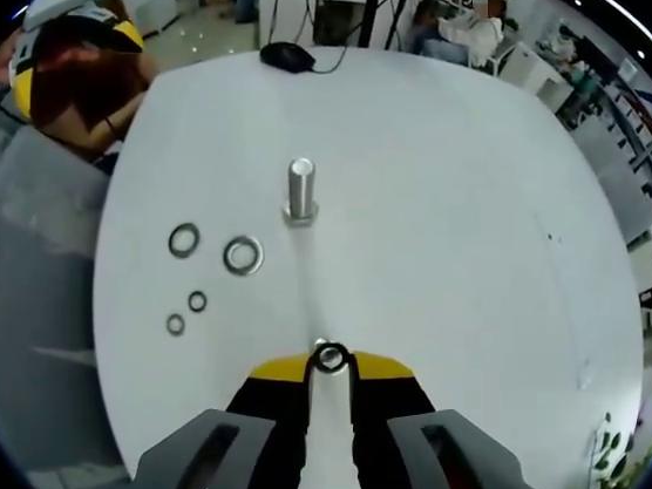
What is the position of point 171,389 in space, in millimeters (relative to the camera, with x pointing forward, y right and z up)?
(154, -129, -123)

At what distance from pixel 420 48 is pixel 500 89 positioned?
1.27m

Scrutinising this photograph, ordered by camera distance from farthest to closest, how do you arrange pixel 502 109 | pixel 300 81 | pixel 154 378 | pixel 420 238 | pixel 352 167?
1. pixel 502 109
2. pixel 300 81
3. pixel 352 167
4. pixel 420 238
5. pixel 154 378

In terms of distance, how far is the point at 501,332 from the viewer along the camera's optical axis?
0.20m

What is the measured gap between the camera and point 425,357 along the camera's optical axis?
188mm

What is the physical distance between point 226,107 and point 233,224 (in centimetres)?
19.2

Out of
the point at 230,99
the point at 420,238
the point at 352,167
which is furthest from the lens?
the point at 230,99

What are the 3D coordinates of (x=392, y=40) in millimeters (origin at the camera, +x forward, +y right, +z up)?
(1347, 504, 1521)

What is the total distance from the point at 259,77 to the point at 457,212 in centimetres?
35.1

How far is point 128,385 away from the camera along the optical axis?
5.75 inches

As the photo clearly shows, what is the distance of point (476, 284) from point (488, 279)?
20 millimetres

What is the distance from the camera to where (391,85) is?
348mm

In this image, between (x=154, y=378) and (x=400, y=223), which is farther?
(x=400, y=223)

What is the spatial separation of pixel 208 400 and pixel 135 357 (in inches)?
3.18

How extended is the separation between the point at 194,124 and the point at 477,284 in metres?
0.39

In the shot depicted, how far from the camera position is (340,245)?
221 millimetres

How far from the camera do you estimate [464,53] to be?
1.13m

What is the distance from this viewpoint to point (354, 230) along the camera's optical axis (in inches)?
9.01

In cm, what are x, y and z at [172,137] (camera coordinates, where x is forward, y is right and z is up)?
(26.0, -20.0, 14.0)

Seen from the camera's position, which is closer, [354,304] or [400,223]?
[354,304]

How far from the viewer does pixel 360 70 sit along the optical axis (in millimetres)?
359

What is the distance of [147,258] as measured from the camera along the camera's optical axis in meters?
0.20

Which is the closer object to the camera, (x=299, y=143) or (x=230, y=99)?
(x=299, y=143)
